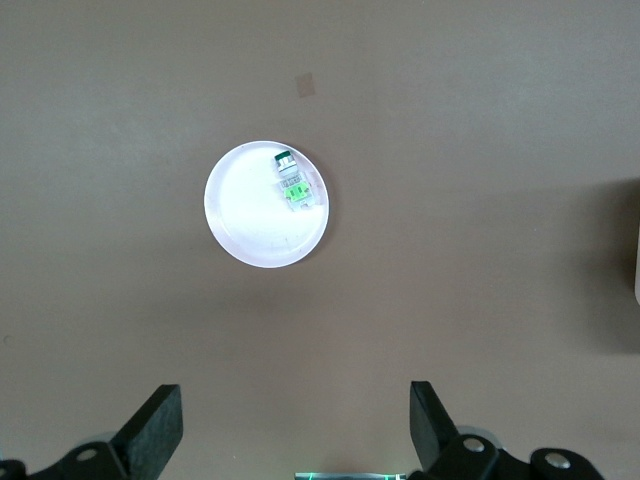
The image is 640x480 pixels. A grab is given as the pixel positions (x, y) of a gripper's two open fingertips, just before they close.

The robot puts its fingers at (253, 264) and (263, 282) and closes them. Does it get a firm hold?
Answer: No

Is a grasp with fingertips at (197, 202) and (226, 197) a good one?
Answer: Yes

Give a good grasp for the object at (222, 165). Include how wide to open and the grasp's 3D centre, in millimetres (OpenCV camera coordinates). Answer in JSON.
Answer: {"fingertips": [[288, 246], [299, 266]], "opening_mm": 33, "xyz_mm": [-44, 18, 587]}

